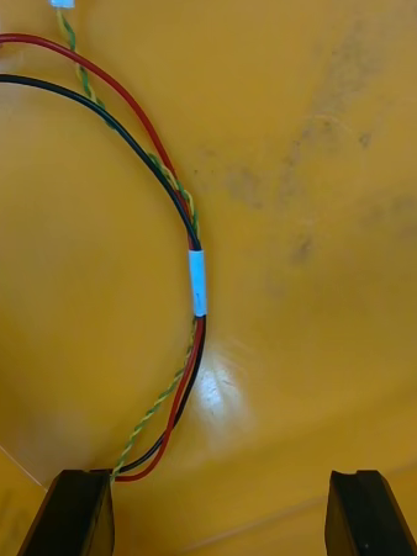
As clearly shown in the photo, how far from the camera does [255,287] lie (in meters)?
0.160

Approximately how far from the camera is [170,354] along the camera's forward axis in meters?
0.173

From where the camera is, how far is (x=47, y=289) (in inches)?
6.28

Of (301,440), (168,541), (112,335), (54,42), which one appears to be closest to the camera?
(54,42)

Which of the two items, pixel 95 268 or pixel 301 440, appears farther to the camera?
pixel 301 440

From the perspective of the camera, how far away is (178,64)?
4.99 inches

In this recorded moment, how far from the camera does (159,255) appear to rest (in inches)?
6.07

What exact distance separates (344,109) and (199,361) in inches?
3.76

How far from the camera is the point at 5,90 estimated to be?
0.130 meters

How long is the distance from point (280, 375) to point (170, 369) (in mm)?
39

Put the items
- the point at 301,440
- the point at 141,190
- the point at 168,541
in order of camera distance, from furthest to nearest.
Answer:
1. the point at 168,541
2. the point at 301,440
3. the point at 141,190

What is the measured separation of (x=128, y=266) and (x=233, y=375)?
0.183ft

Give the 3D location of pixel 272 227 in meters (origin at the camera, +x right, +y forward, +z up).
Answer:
(0.020, 0.150, 0.016)

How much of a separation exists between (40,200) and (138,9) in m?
0.061

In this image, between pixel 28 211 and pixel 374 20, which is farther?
pixel 28 211

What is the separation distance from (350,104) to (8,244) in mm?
110

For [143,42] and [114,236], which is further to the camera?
[114,236]

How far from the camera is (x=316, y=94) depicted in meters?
0.131

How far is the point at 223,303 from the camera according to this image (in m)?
0.163

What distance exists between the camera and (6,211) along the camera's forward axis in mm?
146

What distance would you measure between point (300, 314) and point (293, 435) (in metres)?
0.055

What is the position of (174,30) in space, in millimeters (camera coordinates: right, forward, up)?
(-9, 123, 64)

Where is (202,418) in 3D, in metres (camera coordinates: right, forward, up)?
(-0.002, 0.187, -0.053)
